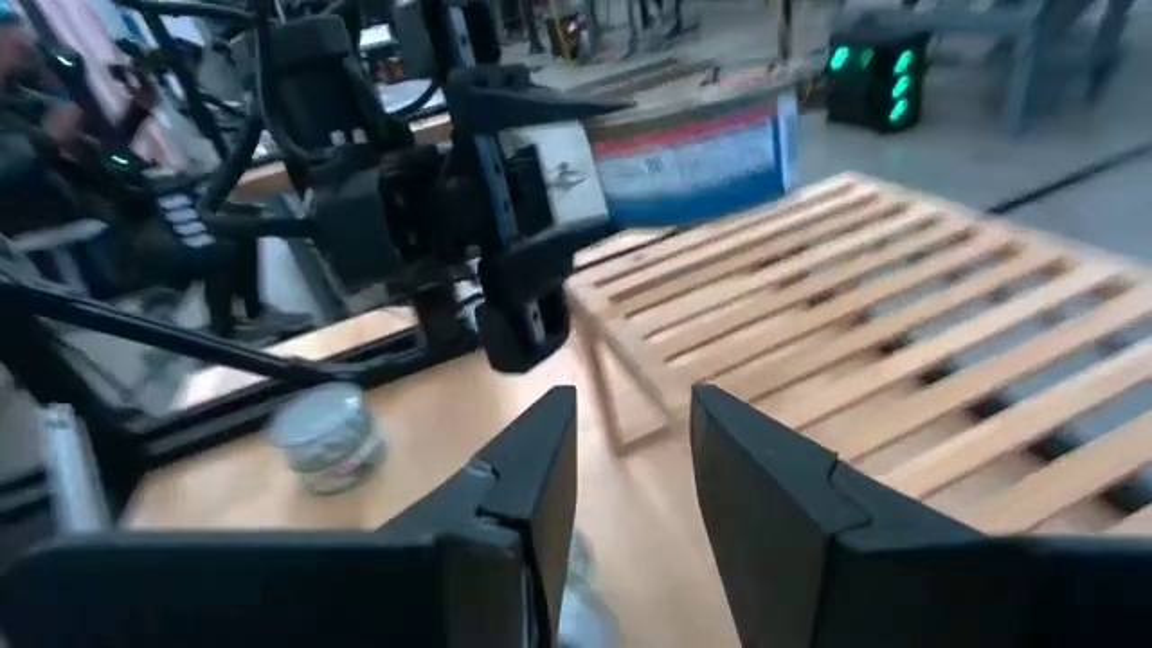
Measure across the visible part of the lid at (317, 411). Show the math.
True span ≈ 8.8 cm
Endpoints: (270, 436), (361, 390)
Span in the image = √((361 - 270)² + (436 - 390)²) = 102 px
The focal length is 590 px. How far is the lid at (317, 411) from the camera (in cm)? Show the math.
Depth = focal length · true span / span in the image = 590 · 8.8 / 102 = 50.9 cm
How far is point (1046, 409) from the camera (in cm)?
24.4
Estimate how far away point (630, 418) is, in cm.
53.8
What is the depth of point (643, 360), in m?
0.34
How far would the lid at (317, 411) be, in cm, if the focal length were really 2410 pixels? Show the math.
Depth = focal length · true span / span in the image = 2410 · 8.8 / 102 = 207.9 cm
